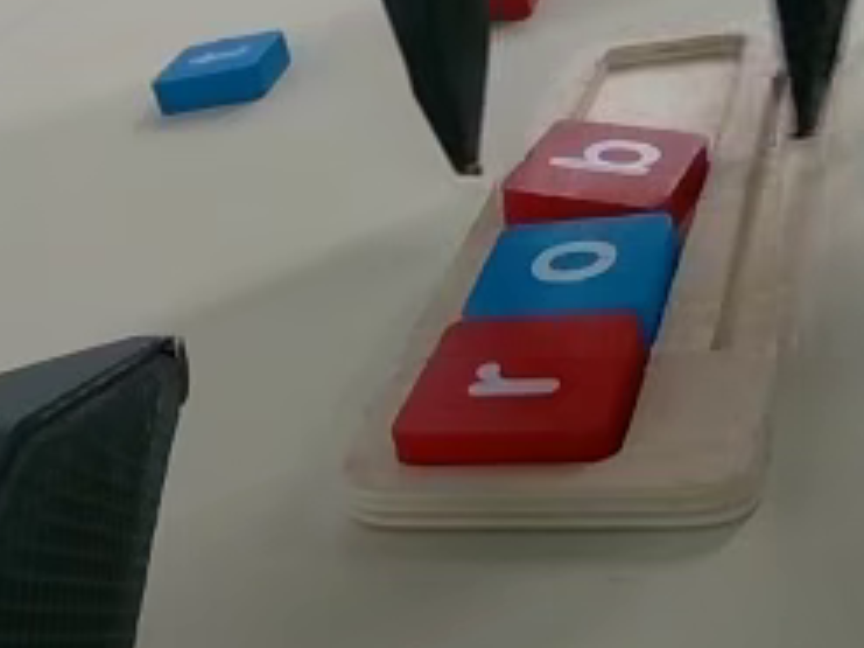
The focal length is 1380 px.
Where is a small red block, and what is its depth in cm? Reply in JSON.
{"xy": [519, 390], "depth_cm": 20.0}
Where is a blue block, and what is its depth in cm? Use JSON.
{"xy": [547, 267], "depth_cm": 22.8}
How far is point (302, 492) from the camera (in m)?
0.214
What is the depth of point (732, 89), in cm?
29.2
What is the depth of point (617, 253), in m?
0.227
